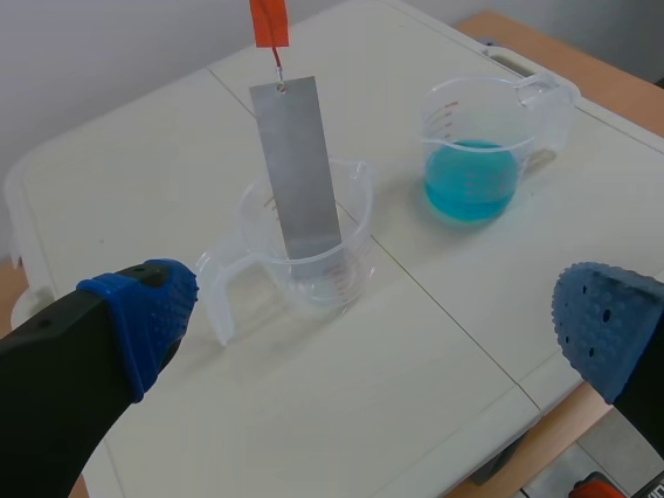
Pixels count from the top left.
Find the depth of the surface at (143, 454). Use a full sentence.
The surface at (143, 454) has a depth from the camera of 299 millimeters.

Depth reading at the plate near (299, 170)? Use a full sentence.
Along the camera's viewing axis, the plate near (299, 170) is 335 millimeters out.

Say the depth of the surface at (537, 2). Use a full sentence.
The surface at (537, 2) appears at a camera distance of 1118 millimeters.

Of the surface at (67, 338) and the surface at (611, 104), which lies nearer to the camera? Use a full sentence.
From the camera's viewpoint, the closer of the surface at (67, 338) and the surface at (611, 104) is the surface at (67, 338).

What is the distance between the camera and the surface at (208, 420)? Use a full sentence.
The surface at (208, 420) has a depth from the camera of 310 millimeters.

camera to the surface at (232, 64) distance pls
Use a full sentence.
From where the picture was taken, the surface at (232, 64) is about 587 millimeters away.

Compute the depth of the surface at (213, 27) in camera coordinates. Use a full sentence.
The surface at (213, 27) has a depth from the camera of 741 millimeters.

